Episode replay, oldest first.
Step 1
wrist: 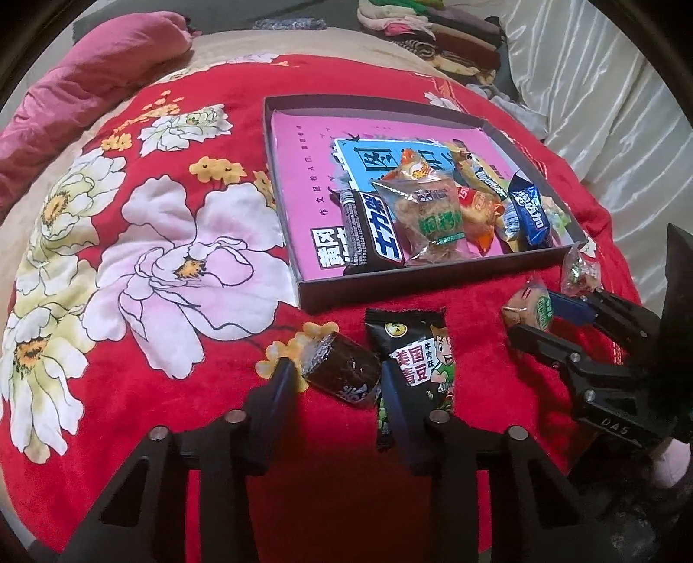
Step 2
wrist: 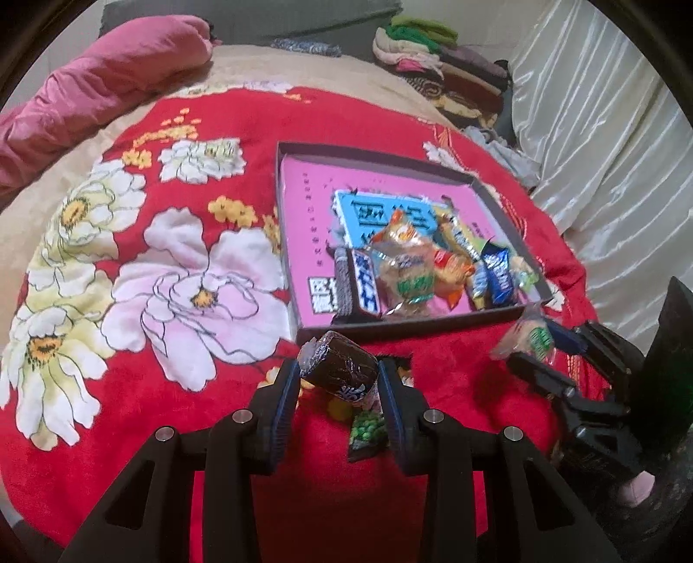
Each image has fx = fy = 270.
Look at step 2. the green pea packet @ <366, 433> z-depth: 5.8 in
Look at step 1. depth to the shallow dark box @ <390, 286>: 5.3 in
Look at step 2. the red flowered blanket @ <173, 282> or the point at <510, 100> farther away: the point at <510, 100>
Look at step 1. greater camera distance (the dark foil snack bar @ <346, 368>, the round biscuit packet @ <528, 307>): the round biscuit packet
